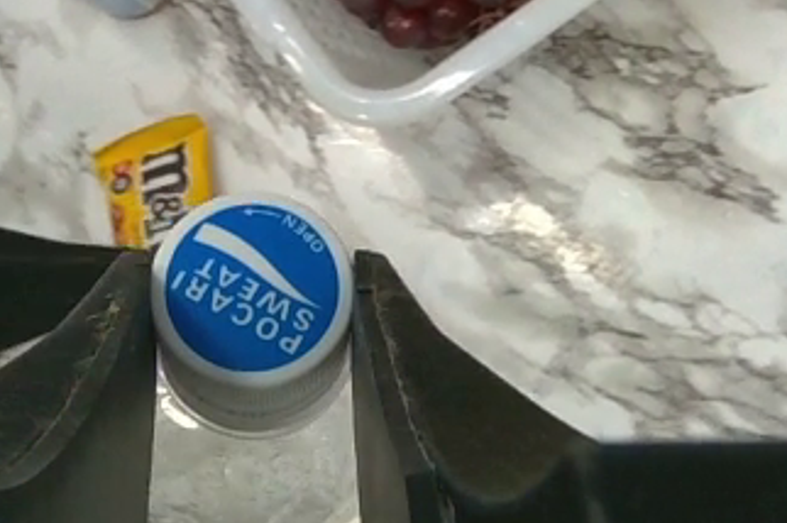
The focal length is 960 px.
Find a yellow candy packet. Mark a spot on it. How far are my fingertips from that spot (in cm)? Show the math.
Where the fingertips would meet: pixel (258, 279), depth ≈ 14.9 cm
Yellow candy packet: pixel (152, 172), depth ≈ 47.9 cm
Ahead = object depth - fingertip depth = 47.9 - 14.9 = 33.0 cm
Right of the fingertips ≈ -6.6 cm
Down from the fingertips ≈ -0.9 cm
Straight-line distance = √(ahead² + right² + down²) = √(33.0² + (-6.6)² + (-0.9)²) = 33.7 cm
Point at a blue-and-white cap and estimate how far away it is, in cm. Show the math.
Pixel: (250, 294)
Edge pixels: (245, 431), (257, 199)
Size in pixels = √((257 - 245)² + (431 - 199)²) = 232 px
Actual size ≈ 3.3 cm
Distance = focal length · actual size / size in pixels = 960 · 3.3 / 232 = 13.7 cm
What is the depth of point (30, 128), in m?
0.530
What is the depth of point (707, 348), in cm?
39.6
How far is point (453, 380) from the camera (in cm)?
9.3
